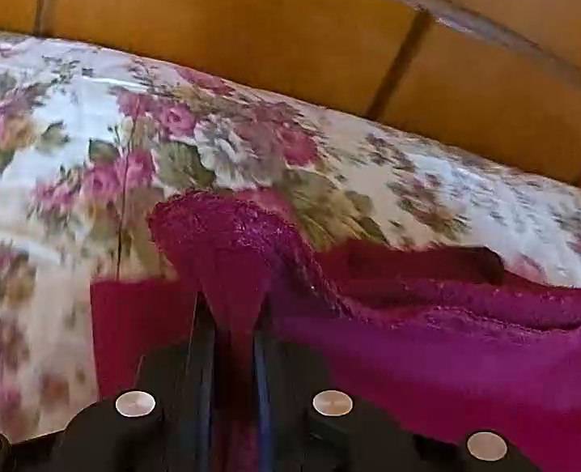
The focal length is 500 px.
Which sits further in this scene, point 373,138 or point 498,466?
point 373,138

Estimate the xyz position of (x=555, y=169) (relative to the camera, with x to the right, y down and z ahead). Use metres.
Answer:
(0.406, -0.090, 0.679)

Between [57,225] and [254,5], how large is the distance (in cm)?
31.7

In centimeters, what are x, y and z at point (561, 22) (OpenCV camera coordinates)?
(34.2, -24.8, 50.6)

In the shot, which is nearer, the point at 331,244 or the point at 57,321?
the point at 57,321

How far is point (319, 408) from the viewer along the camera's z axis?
7.7cm

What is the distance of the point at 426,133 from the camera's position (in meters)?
0.61

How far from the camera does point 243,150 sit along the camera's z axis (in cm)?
38.9

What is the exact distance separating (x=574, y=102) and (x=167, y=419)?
69.7cm

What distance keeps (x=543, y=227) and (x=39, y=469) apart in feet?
1.77

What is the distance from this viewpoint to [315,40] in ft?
1.66

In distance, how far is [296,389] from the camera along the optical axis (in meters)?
0.08

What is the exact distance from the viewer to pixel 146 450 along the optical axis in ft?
0.23

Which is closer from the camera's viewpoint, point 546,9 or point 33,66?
point 33,66

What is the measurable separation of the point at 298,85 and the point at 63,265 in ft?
1.19

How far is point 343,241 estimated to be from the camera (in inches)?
14.20

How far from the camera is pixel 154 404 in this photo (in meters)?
0.07

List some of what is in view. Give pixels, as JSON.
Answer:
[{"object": "magenta fleece garment", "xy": [516, 373]}]
